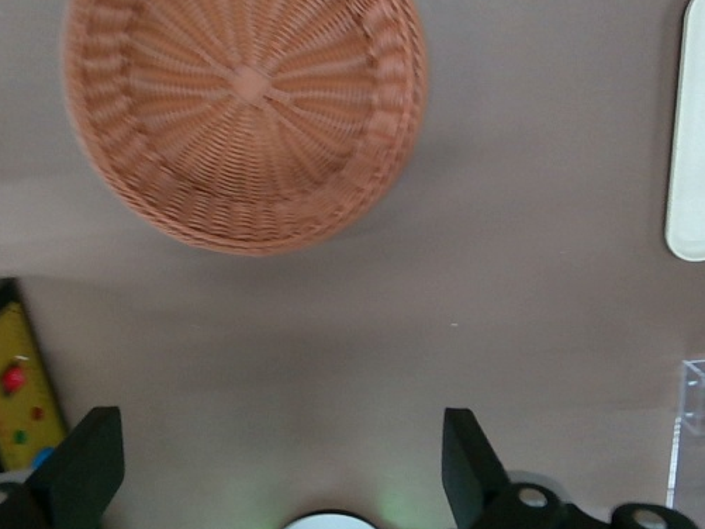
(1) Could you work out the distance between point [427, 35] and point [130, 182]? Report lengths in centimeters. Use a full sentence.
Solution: The segment joining point [427, 35] and point [130, 182] has a length of 29.0cm.
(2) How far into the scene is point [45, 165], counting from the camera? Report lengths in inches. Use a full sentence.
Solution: The z-distance from the camera to point [45, 165] is 19.8in.
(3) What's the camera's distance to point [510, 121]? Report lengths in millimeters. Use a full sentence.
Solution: From the lens, point [510, 121] is about 508mm away.
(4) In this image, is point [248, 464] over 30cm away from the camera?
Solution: Yes.
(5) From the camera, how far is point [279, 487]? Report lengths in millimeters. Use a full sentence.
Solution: The distance from the camera to point [279, 487] is 664mm.
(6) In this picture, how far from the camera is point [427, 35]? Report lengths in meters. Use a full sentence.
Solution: Along the camera's viewing axis, point [427, 35] is 0.475m out.
